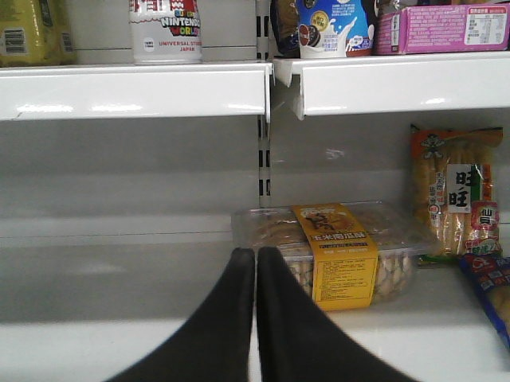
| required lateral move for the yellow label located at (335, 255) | Right. |
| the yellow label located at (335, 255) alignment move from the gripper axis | Right: 9 centimeters; down: 16 centimeters. |
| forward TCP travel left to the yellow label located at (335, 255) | 27 centimeters. |
